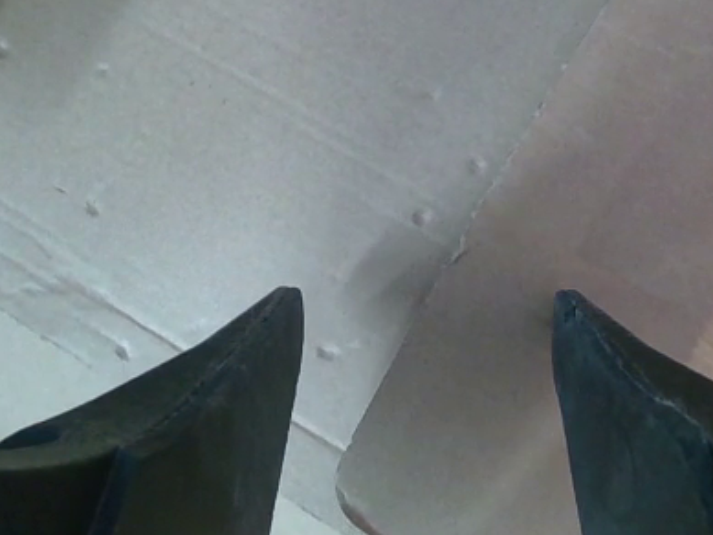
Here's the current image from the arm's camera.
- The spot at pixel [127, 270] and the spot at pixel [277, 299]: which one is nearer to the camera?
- It's the spot at pixel [277, 299].
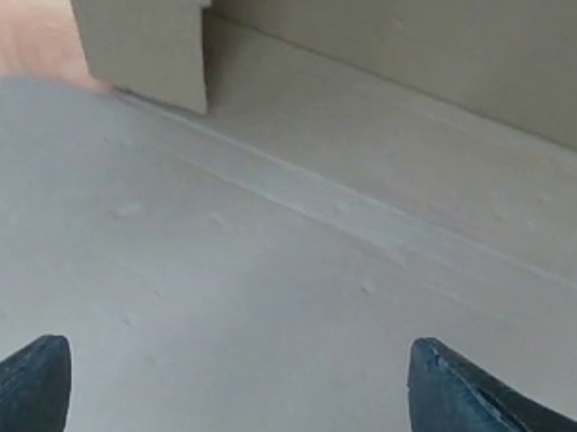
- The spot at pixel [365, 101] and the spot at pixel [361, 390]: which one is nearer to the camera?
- It's the spot at pixel [361, 390].
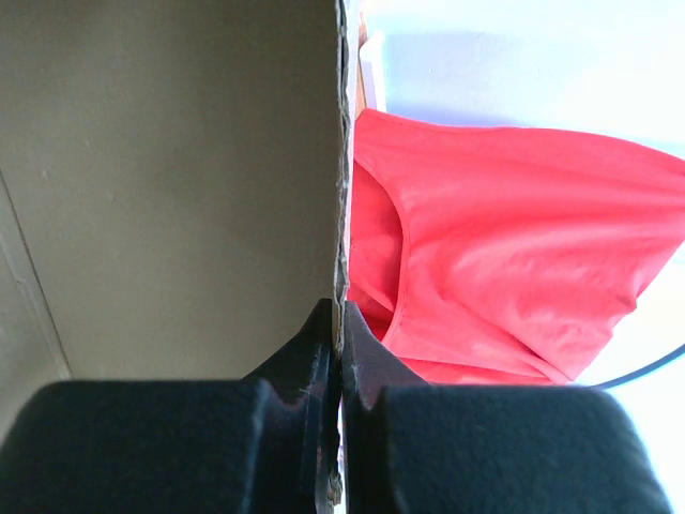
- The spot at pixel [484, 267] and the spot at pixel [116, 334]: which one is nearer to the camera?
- It's the spot at pixel [116, 334].
